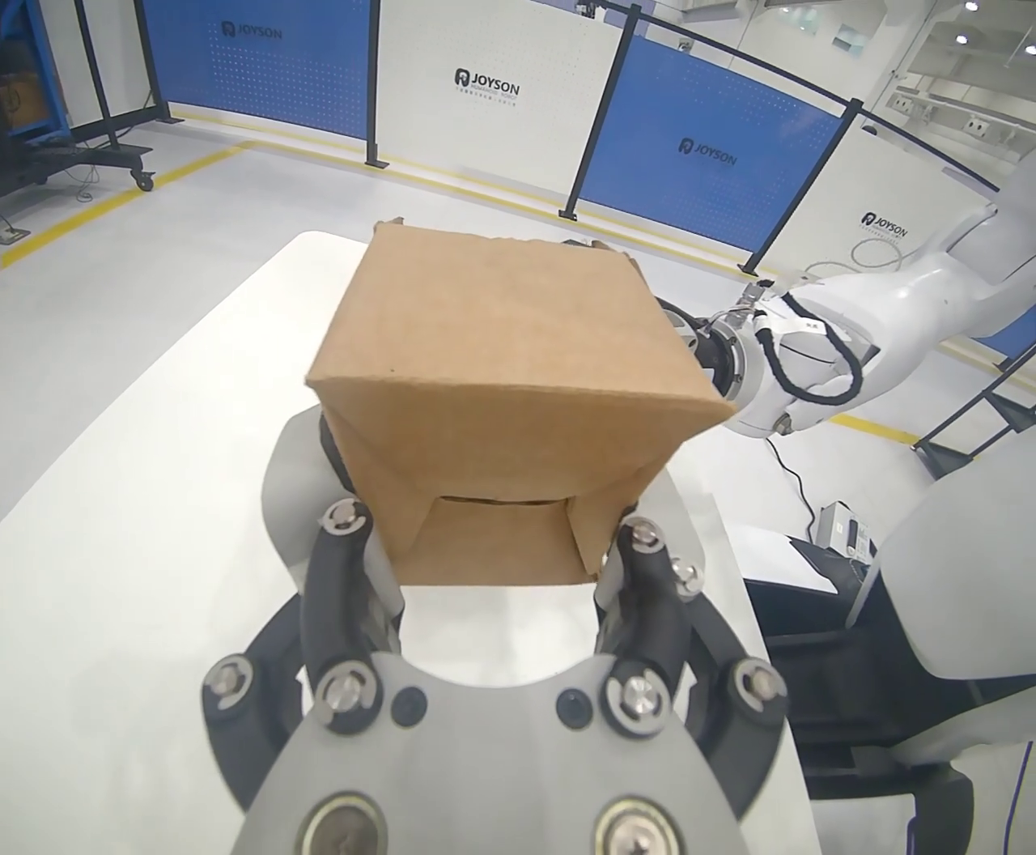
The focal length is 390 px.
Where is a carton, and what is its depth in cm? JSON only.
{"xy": [502, 365], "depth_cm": 7.0}
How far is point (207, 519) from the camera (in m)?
0.277
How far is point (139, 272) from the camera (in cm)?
137.1
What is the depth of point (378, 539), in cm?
8.9
